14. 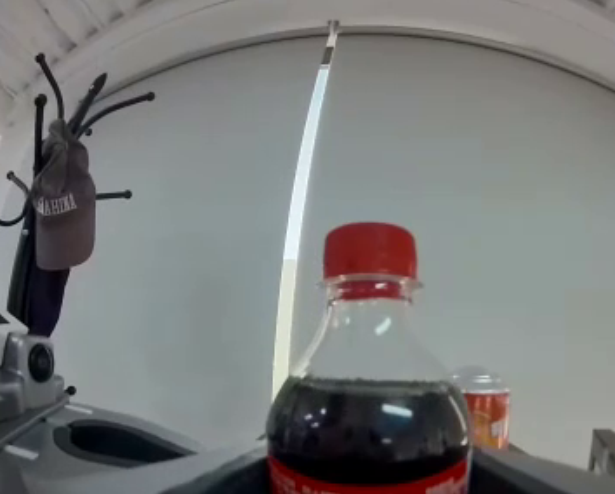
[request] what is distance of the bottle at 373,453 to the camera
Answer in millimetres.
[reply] 42
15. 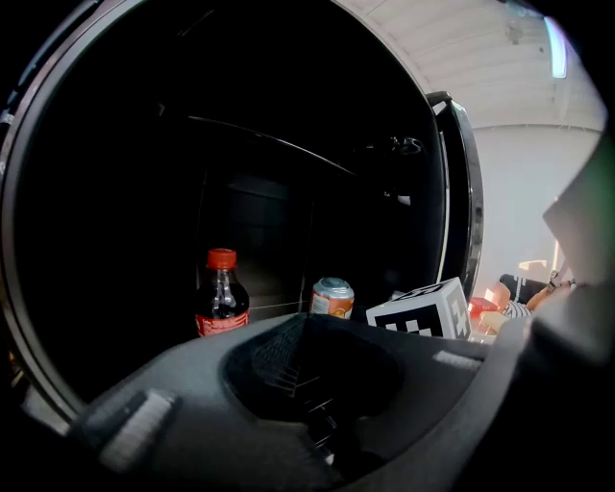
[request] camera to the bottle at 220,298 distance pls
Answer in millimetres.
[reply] 127
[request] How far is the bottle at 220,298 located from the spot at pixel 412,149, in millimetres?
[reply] 318
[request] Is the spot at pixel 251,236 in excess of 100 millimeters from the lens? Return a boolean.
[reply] true
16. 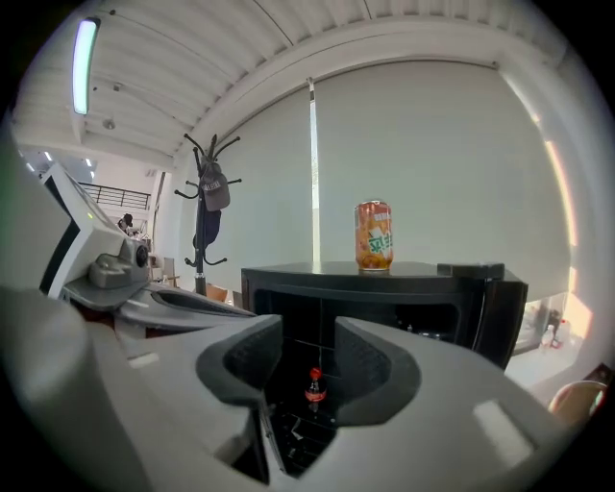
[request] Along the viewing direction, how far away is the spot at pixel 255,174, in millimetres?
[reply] 1076
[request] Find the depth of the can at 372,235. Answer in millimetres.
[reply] 211
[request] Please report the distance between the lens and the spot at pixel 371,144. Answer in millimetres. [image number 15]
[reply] 198
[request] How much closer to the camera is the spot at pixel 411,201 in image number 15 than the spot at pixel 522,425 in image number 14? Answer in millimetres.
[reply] 240
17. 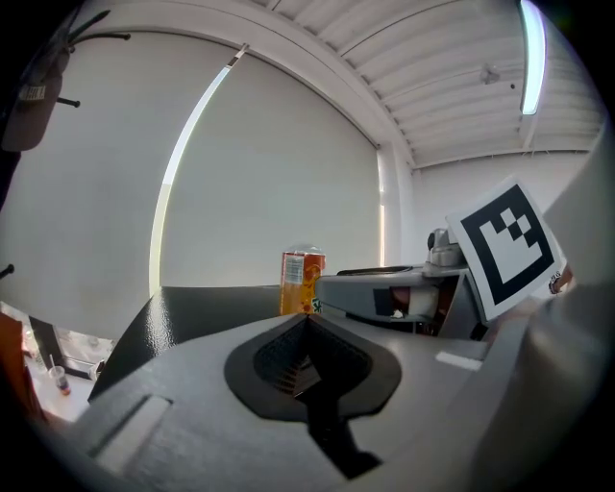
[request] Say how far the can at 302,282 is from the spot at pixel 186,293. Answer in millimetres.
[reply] 295
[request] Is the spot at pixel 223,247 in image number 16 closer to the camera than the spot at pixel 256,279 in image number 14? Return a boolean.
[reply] false
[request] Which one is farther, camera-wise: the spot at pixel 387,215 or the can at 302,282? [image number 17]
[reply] spot at pixel 387,215
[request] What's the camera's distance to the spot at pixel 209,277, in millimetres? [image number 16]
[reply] 1364
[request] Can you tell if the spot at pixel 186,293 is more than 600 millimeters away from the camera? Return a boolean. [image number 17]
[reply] false
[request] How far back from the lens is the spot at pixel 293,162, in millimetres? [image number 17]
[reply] 778
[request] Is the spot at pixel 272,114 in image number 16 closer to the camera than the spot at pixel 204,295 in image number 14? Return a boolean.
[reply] false
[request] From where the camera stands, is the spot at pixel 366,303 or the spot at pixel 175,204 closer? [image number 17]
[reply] spot at pixel 366,303
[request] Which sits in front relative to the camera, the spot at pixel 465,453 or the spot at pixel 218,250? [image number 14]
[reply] spot at pixel 465,453
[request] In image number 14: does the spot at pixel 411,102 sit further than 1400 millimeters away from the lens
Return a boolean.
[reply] false
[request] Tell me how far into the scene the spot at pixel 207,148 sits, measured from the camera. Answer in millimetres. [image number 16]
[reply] 1589
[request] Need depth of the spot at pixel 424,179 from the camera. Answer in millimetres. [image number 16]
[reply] 556
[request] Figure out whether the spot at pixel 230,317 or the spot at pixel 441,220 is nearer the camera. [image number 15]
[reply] spot at pixel 230,317
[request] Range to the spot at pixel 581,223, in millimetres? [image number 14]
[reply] 589
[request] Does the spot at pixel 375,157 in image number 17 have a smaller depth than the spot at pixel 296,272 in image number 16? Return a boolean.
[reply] false
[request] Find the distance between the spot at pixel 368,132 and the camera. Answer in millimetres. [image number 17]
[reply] 1390
